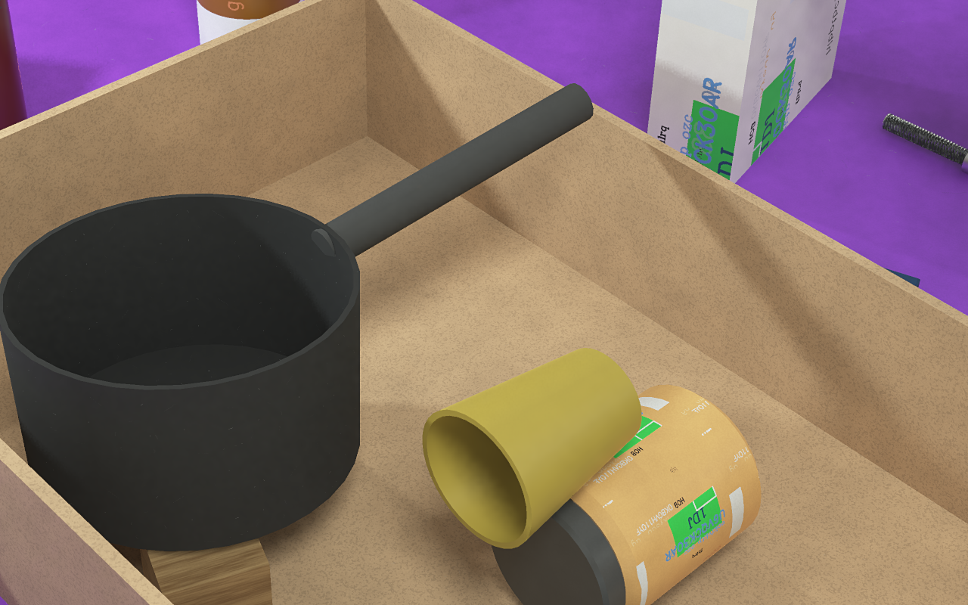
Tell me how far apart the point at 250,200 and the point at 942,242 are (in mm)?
460

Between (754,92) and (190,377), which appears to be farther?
(754,92)

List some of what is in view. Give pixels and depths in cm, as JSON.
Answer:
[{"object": "cup", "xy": [538, 438], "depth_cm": 72.6}, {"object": "pot", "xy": [212, 323], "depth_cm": 91.0}]

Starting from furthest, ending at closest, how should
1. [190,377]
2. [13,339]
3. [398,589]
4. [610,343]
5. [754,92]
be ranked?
[754,92], [610,343], [190,377], [398,589], [13,339]

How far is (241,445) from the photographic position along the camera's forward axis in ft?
2.490

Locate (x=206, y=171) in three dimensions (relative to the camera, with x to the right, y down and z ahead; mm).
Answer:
(-172, -81, 1045)

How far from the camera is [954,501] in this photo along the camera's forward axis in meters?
0.883

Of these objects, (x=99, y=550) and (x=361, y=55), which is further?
(x=361, y=55)

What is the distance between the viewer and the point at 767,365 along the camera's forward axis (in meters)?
0.944

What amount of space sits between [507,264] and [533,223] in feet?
0.102

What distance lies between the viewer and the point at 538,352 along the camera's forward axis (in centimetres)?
97.6

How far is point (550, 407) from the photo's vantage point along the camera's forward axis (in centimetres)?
73.8

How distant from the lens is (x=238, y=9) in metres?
1.173

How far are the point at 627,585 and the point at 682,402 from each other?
0.098 metres

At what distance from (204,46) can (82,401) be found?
1.056 feet

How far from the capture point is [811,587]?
847 millimetres

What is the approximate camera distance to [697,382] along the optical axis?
961mm

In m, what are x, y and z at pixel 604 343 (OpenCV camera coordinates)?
(0.070, 0.024, 0.984)
